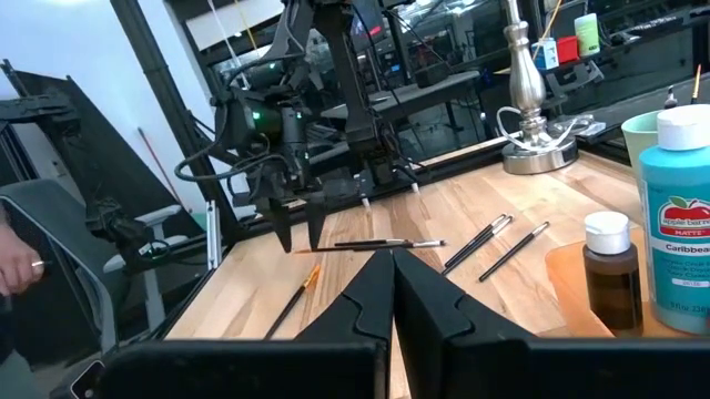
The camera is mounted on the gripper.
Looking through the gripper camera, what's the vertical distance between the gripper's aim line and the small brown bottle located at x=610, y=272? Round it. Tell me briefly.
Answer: Just 3 inches down.
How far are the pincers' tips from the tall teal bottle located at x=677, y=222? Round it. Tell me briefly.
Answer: The fingertips are 9 inches from the tall teal bottle located at x=677, y=222.
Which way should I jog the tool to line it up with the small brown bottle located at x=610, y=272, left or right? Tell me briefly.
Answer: Looks like right.
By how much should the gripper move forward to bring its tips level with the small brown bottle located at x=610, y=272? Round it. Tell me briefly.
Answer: Roughly 5 inches ahead of the tips.
